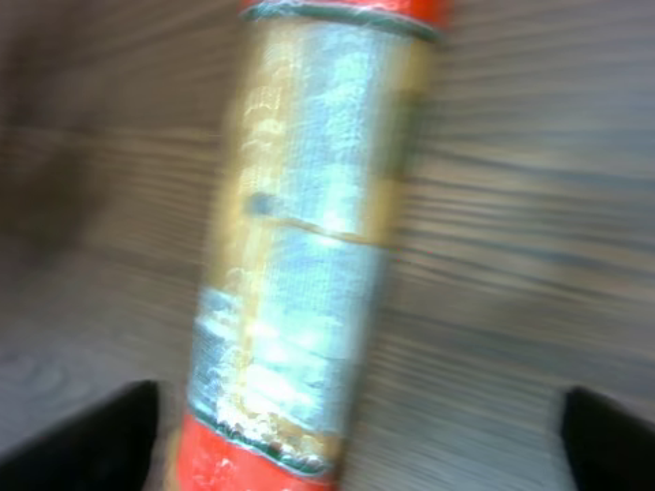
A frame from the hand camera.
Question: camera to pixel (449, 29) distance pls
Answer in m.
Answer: 0.175 m.

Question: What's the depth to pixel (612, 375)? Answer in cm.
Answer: 15.0 cm.

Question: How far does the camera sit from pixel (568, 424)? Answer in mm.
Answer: 83 mm.

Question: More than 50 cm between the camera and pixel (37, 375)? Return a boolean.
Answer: False

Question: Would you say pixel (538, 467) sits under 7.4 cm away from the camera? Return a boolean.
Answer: False

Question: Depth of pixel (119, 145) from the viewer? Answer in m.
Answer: 0.275 m.

